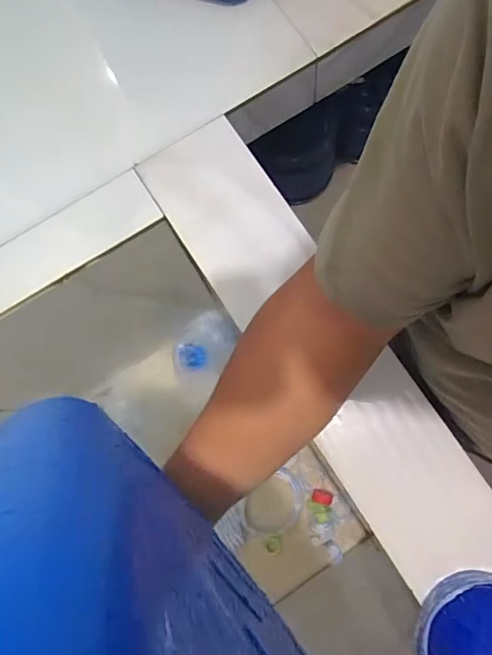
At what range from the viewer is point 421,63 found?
21.7 cm

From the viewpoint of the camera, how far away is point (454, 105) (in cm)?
18.9

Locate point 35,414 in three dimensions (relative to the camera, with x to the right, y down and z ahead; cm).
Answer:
(-14.1, 5.7, 34.6)

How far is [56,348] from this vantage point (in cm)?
88.0

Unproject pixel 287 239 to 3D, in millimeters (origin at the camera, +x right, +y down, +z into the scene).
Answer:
(51, -107, 548)

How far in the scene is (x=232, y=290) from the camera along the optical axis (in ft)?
1.758

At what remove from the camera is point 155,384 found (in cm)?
99.2

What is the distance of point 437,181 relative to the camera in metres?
0.221

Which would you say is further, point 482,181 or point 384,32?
point 384,32

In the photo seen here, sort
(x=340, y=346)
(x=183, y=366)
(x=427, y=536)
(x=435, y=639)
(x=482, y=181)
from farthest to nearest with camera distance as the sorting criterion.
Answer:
1. (x=183, y=366)
2. (x=427, y=536)
3. (x=435, y=639)
4. (x=340, y=346)
5. (x=482, y=181)

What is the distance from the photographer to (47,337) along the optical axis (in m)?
0.862

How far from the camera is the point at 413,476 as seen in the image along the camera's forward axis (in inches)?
19.55

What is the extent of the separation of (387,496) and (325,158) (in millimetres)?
991

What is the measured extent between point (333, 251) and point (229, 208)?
0.914 ft

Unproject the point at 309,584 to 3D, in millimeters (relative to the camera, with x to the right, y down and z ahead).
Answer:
(118, 455, 855)

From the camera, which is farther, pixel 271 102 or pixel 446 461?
pixel 271 102

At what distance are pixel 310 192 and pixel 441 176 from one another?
1227mm

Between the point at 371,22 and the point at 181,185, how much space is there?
0.326 metres

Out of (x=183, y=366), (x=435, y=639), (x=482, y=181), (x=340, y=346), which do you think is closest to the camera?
(x=482, y=181)

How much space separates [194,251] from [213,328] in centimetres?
40.6

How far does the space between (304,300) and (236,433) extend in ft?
0.362

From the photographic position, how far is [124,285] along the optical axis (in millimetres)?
710

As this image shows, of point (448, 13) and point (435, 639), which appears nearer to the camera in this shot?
point (448, 13)
